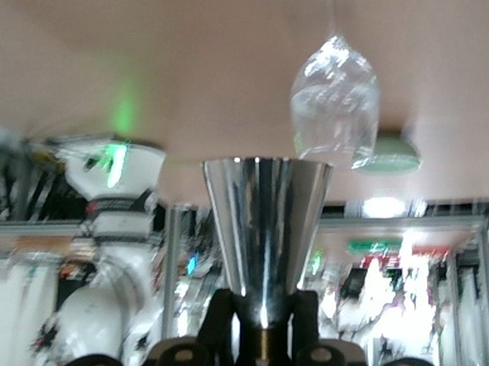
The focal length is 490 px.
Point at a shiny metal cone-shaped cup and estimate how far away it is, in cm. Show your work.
Position in the image: (267, 200)
Opposite edges: (267, 158), (267, 328)
Size in the image = 328 - 158 = 170 px
Actual size ~ 5.0 cm
Distance from the camera = focal length * actual size / size in the image = 490 * 5.0 / 170 = 14.4 cm
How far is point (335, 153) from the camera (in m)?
0.435
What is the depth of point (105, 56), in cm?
66.0
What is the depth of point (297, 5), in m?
0.546
